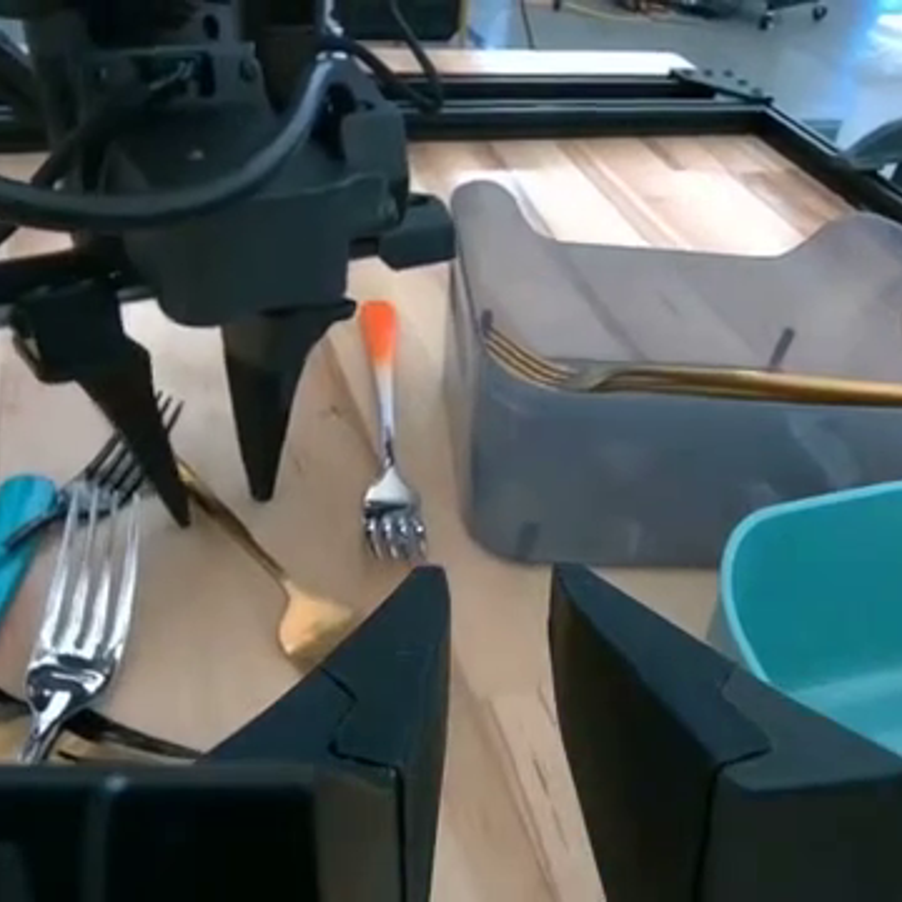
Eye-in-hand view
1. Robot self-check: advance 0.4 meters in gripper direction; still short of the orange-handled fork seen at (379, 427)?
No.
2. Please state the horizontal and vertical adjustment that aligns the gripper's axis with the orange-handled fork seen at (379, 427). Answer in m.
Left 0.032 meters, down 0.051 meters.
